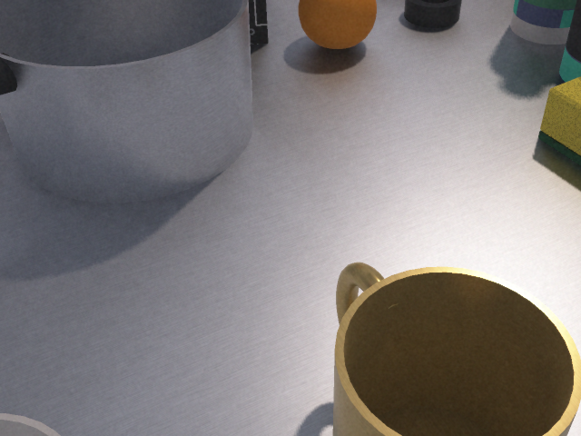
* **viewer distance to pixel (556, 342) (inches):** 9.6
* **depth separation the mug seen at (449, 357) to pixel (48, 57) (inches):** 8.8
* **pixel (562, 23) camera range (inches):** 22.7
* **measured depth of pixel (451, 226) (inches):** 16.5
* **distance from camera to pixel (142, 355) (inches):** 13.9
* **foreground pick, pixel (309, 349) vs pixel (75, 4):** pixel (309, 349)
